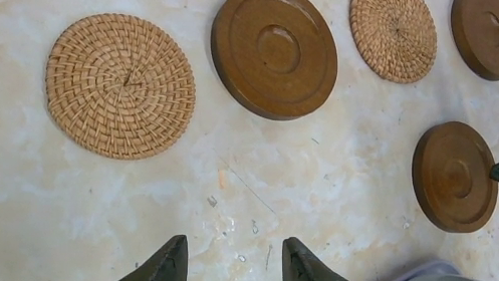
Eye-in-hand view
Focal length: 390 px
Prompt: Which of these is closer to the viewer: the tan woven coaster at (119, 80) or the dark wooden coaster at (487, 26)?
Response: the tan woven coaster

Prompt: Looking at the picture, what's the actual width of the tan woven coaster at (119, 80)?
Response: I'd put it at 9.5 cm.

